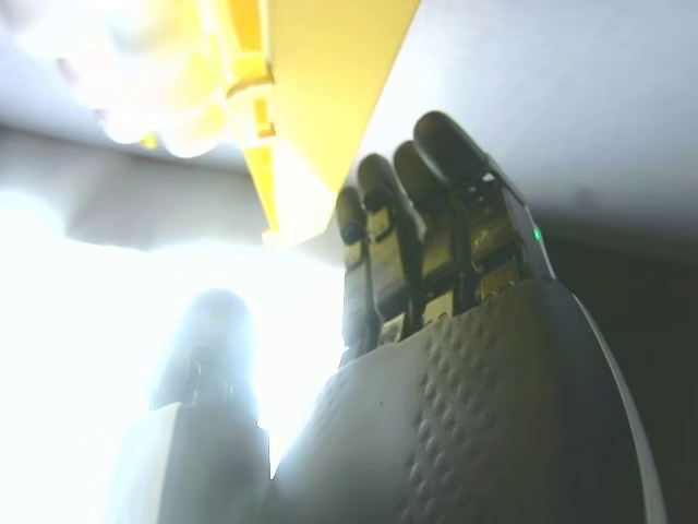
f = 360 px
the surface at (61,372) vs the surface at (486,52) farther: surface at (61,372)
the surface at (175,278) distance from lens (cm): 45
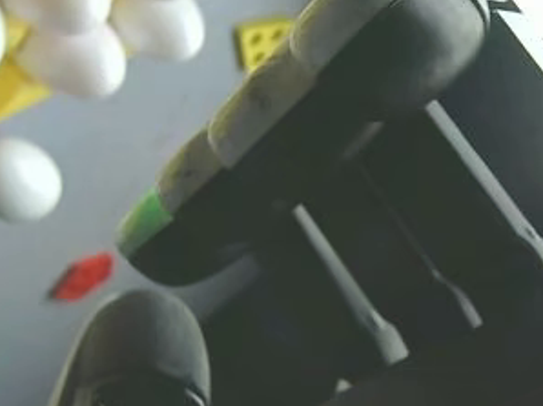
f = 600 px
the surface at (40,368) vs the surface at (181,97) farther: surface at (40,368)
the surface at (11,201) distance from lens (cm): 37
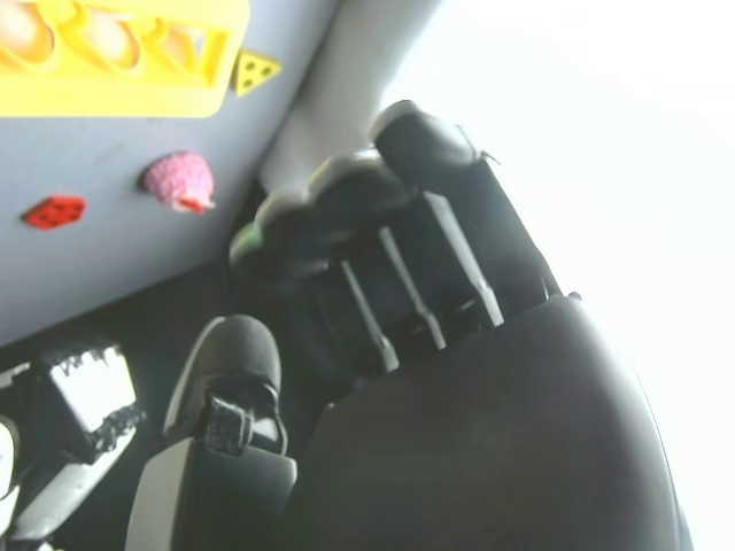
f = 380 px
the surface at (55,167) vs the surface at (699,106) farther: surface at (55,167)
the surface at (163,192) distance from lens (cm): 44
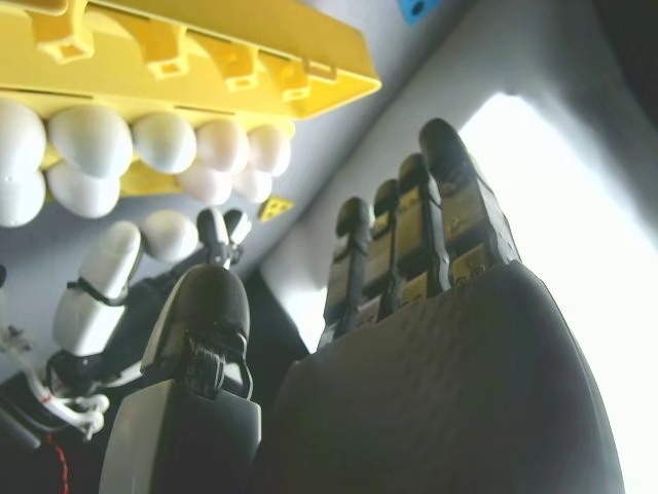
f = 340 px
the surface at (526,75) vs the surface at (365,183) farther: surface at (365,183)
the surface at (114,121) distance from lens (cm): 21
